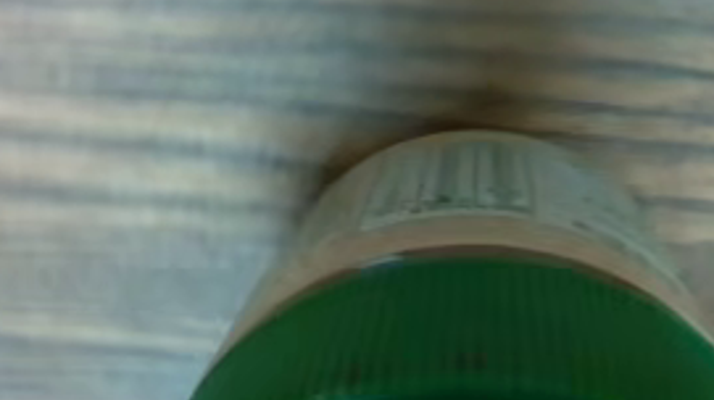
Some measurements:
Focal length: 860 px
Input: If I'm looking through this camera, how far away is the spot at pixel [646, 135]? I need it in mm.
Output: ~137 millimetres
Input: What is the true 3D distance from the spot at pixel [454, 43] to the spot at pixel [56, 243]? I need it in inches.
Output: ~3.0 inches
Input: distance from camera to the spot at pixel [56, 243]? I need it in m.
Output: ~0.155 metres
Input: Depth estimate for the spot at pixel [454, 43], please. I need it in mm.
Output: ~137 millimetres
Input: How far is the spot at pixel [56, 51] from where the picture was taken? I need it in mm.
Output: ~146 millimetres
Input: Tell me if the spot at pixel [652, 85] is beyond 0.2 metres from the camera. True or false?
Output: false
